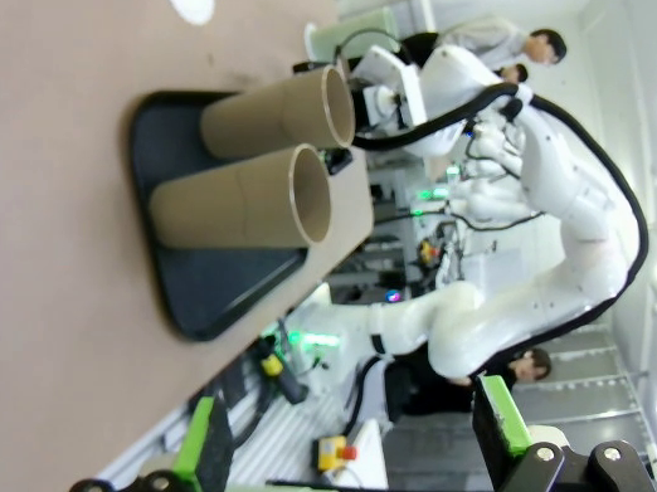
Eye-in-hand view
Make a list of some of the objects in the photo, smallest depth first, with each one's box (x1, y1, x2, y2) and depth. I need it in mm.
brown cardboard tube: [149, 145, 331, 248]; 346 mm
brown cardboard tube: [200, 65, 355, 159]; 431 mm
black tray: [130, 92, 307, 341]; 485 mm
light green cylinder: [306, 8, 399, 62]; 827 mm

